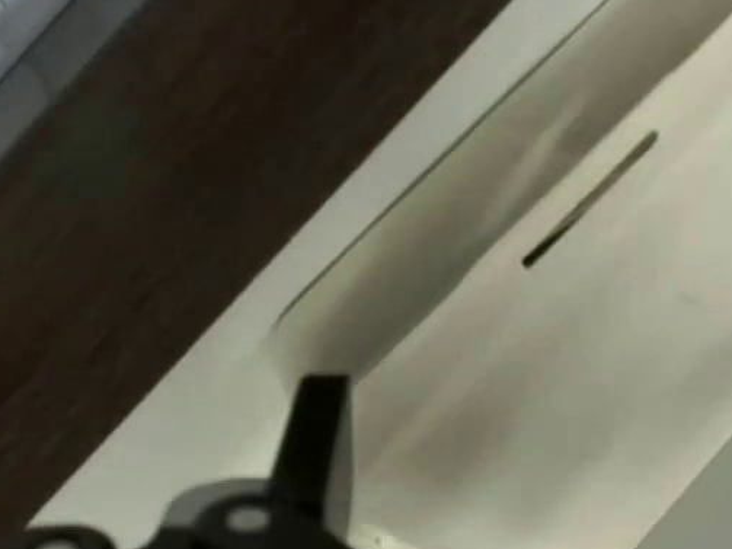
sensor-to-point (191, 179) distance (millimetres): 201
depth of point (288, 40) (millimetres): 202
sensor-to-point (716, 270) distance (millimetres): 194
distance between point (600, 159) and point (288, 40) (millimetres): 63
